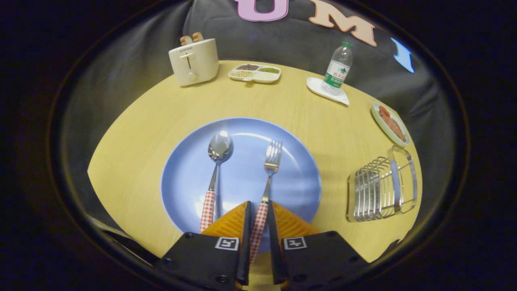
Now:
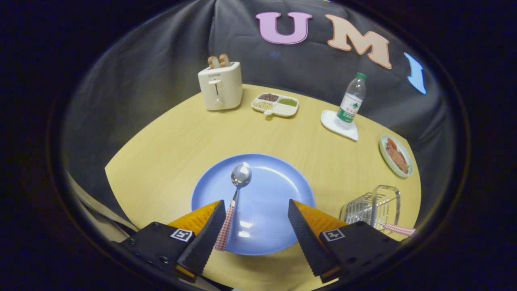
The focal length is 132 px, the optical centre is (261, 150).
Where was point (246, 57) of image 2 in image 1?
[223, 35]
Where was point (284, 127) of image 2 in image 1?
[267, 93]
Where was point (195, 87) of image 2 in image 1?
[168, 69]
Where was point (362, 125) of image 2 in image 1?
[351, 92]
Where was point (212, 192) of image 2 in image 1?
[187, 171]
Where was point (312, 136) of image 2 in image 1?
[300, 100]
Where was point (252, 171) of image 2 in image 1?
[233, 140]
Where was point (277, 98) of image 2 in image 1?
[257, 67]
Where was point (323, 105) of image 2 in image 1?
[307, 74]
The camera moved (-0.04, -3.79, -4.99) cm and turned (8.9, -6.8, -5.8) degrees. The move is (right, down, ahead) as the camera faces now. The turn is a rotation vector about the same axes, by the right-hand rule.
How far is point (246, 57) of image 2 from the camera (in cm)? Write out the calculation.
Same point in image 1: (223, 35)
Lens distortion: too large to triangulate
Depth by eye ≈ 55.7 cm
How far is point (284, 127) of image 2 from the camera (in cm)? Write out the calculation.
Same point in image 1: (267, 93)
Lens distortion: too large to triangulate
Depth by eye ≈ 37.3 cm
